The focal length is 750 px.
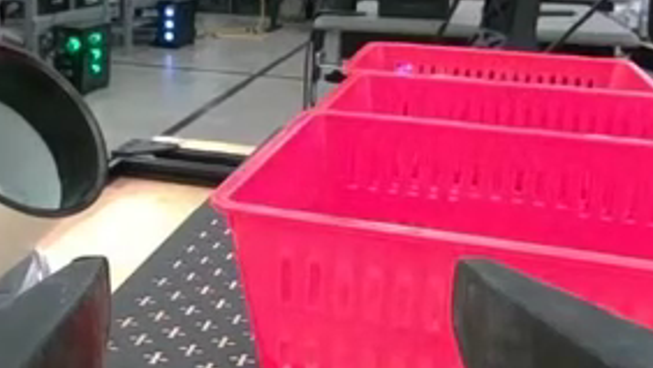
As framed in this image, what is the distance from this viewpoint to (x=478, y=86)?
0.376m

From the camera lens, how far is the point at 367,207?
0.342 m

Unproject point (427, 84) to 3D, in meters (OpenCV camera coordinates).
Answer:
(0.048, -0.050, 0.380)

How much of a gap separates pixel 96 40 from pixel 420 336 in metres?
4.661

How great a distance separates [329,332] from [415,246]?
4.5 centimetres

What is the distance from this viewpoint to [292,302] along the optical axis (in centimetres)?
23.8

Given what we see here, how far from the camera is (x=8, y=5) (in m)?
4.011

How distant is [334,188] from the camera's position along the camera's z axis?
13.25 inches

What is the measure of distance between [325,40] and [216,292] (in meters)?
0.951

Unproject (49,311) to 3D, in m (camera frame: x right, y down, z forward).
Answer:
(-0.032, 0.015, 0.083)

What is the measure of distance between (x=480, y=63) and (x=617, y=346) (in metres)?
0.418

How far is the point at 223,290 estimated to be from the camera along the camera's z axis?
0.326m

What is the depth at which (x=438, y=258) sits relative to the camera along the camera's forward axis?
0.714 ft

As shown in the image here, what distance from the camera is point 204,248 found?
0.353 metres

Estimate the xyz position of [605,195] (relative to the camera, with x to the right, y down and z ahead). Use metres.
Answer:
(0.097, 0.004, 0.282)

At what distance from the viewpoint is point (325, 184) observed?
0.327 m
